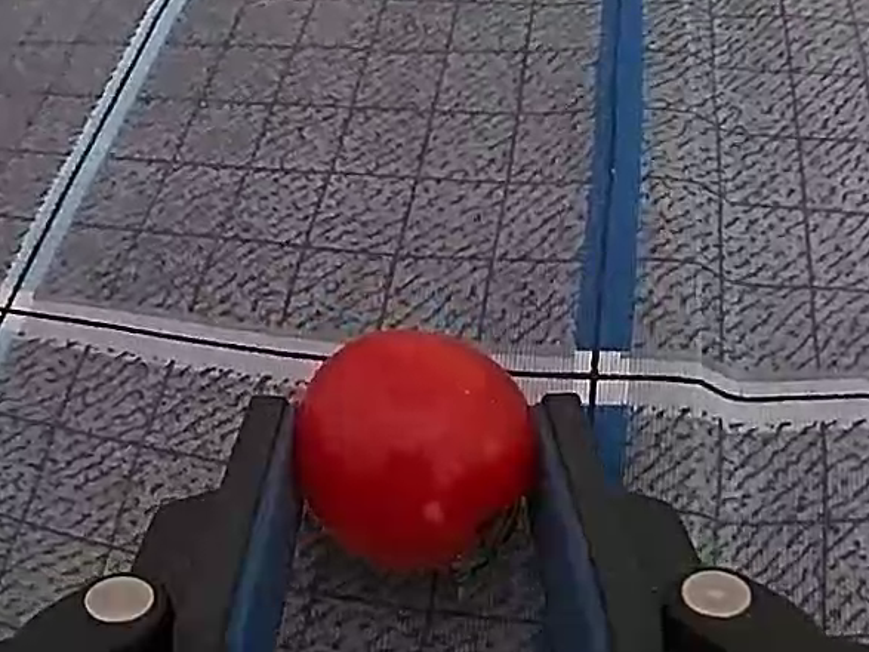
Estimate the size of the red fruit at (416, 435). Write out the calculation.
Real size ~ 2.9 cm
Opposite edges: (323, 524), (494, 362)
Size in pixels = sqrt((494 - 323)**2 + (524 - 362)**2) = 236 px
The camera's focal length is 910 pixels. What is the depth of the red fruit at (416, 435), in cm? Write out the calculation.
Distance from the camera = focal length * real size / size in pixels = 910 * 2.9 / 236 = 11.2 cm
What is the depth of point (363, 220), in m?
0.159
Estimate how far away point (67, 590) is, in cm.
12.0
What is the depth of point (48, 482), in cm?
13.2
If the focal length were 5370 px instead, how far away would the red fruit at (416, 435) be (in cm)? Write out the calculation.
Distance from the camera = focal length * real size / size in pixels = 5370 * 2.9 / 236 = 66.0 cm
